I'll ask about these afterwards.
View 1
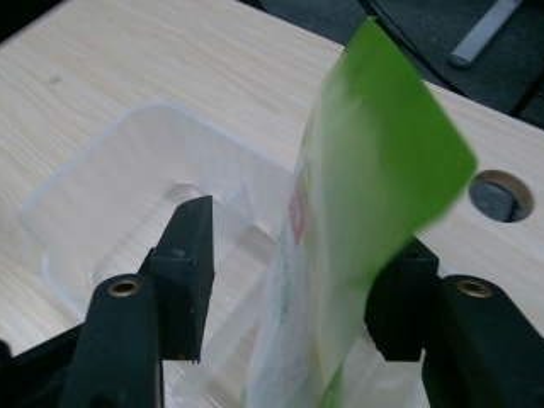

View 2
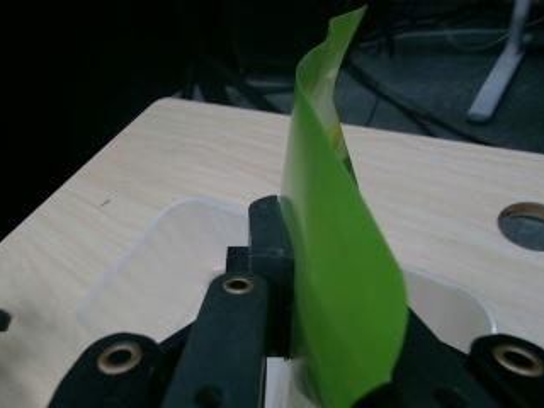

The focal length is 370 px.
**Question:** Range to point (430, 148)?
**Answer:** 39.4 centimetres

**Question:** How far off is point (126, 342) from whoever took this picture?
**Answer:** 5.9 centimetres

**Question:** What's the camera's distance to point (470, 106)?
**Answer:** 131.3 centimetres

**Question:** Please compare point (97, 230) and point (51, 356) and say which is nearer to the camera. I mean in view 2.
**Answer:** point (51, 356)

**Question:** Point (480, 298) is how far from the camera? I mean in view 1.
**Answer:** 6.9 centimetres

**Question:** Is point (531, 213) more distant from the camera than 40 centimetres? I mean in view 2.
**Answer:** no

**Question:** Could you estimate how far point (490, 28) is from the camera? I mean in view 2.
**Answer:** 157.5 centimetres

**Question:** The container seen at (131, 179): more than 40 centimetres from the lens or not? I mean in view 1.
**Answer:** no

